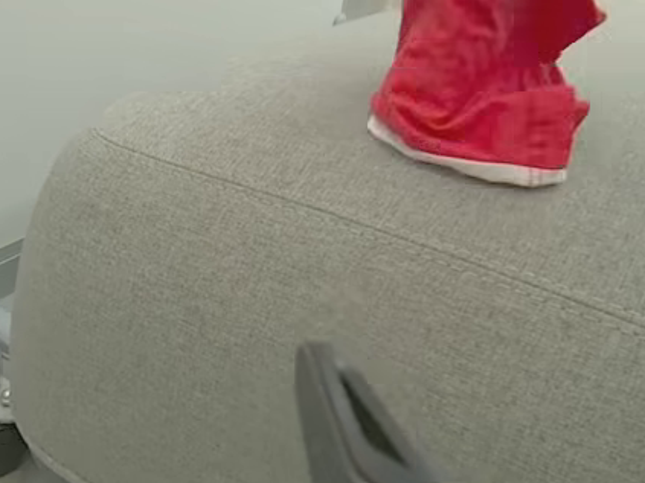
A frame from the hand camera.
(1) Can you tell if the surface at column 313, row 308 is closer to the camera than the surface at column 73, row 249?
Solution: Yes
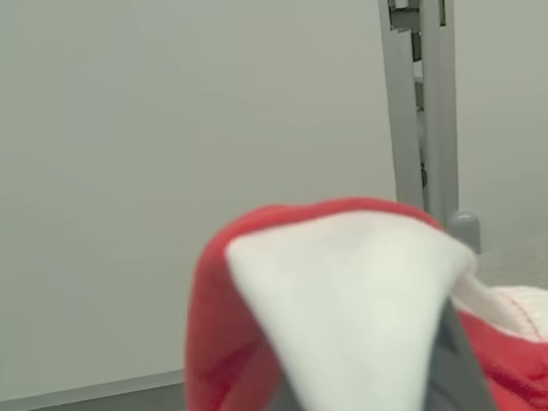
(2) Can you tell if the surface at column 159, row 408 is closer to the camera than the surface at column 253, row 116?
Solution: No
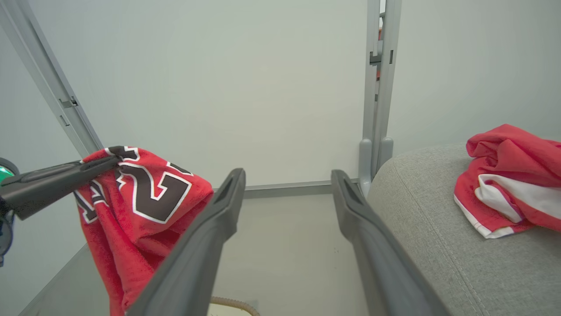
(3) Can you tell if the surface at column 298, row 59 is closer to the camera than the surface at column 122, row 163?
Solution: No
